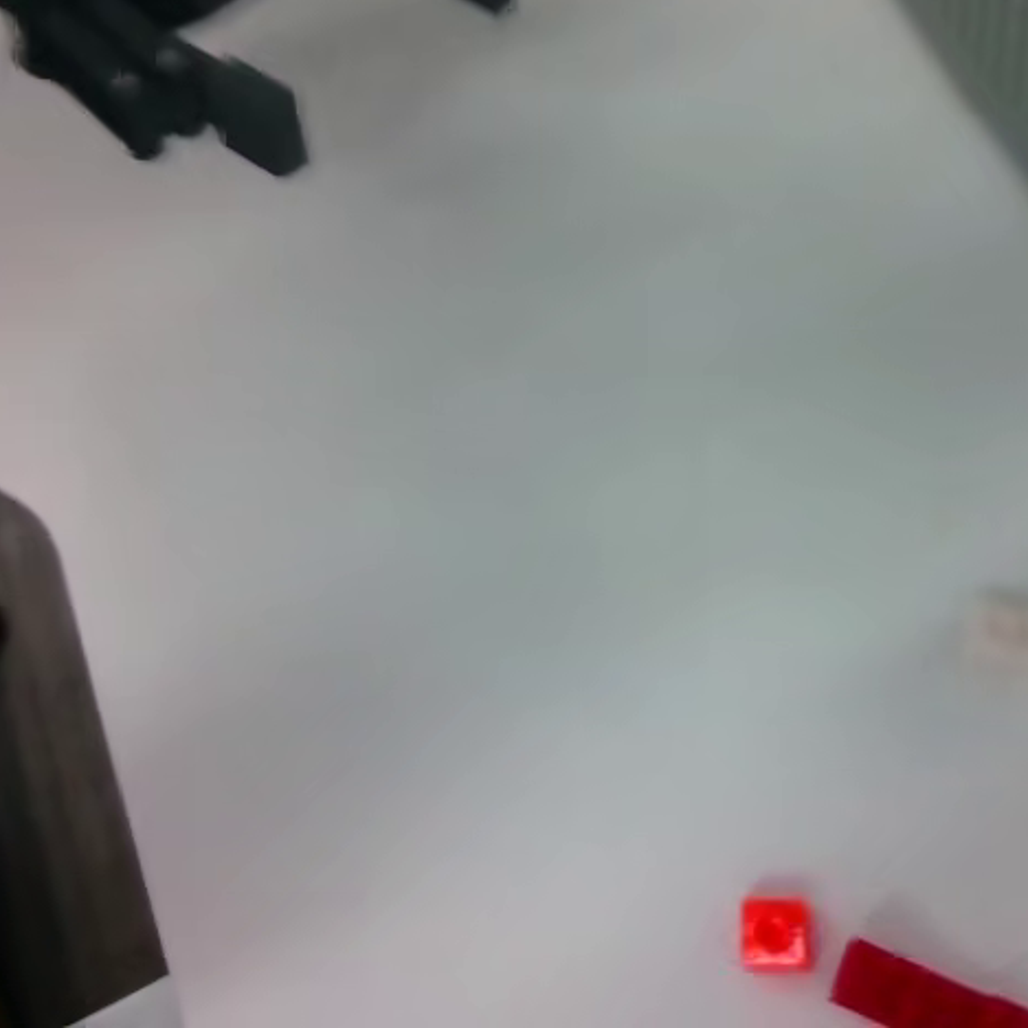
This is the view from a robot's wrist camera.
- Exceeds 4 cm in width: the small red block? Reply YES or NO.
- NO
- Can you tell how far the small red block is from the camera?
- 32.8 cm
